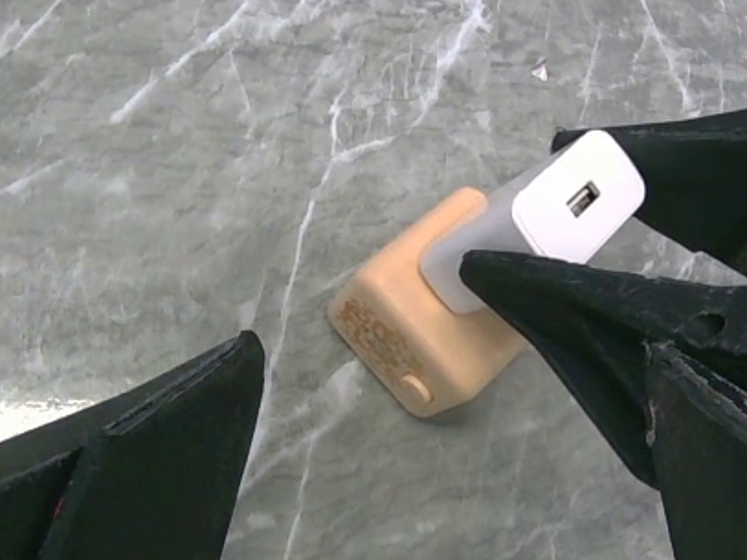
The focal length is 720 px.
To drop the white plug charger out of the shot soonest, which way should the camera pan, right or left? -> Left
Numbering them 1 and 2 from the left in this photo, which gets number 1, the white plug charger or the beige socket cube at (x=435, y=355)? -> The beige socket cube
